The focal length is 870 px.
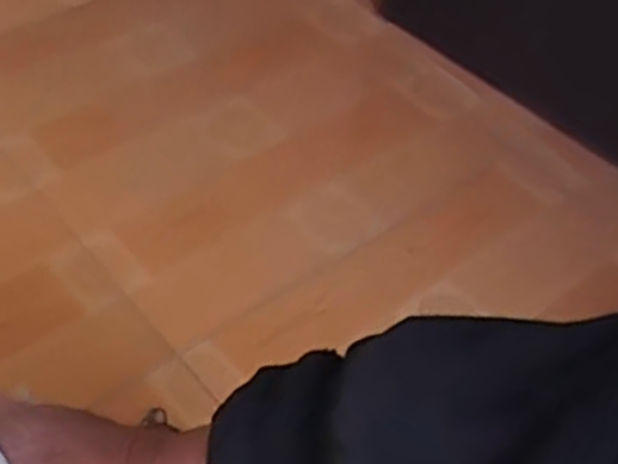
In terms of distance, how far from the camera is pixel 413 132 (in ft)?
4.348

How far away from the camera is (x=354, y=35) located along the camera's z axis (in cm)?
142.0

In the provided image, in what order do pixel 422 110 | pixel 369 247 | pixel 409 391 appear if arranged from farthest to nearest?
pixel 422 110
pixel 369 247
pixel 409 391

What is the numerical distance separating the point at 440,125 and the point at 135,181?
1.538 ft

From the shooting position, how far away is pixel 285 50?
1367 millimetres

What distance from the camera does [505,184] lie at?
1.257m

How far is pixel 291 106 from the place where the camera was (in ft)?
4.279

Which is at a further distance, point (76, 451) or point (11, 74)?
point (11, 74)

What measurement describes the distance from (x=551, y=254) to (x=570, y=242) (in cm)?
3.4

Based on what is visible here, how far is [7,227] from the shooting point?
1.057 metres

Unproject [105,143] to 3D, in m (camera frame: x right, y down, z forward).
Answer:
(-0.273, -0.119, 1.159)

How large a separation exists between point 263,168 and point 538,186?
374 mm

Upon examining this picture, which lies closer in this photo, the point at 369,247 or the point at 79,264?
the point at 79,264

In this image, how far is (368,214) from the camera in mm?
1199

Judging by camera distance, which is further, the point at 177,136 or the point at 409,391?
the point at 177,136

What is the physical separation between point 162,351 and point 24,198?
0.282 meters

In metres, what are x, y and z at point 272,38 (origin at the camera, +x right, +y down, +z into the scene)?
(-0.060, -0.294, 1.375)

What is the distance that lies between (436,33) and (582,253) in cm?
47.4

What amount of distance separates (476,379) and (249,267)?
28.02 inches

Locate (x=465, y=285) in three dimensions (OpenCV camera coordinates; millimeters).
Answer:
(200, 72, 1186)

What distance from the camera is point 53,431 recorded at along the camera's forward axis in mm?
462

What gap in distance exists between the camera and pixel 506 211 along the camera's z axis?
124.6 centimetres

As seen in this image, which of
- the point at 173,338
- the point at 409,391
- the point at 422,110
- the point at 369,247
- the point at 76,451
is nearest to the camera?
the point at 409,391
